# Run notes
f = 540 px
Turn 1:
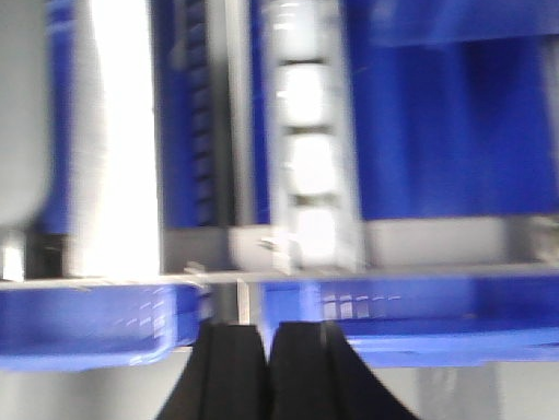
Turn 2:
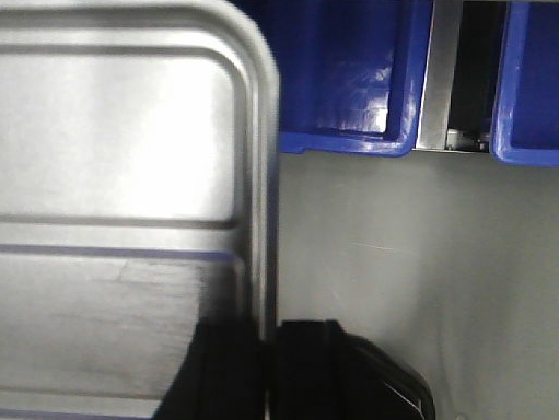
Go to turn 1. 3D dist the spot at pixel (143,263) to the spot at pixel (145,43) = 0.109 m
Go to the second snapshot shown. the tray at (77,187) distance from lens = 0.108 m
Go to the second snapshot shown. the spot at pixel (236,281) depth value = 0.122 m
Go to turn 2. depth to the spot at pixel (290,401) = 0.090 m
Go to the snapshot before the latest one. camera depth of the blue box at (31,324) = 0.850 m
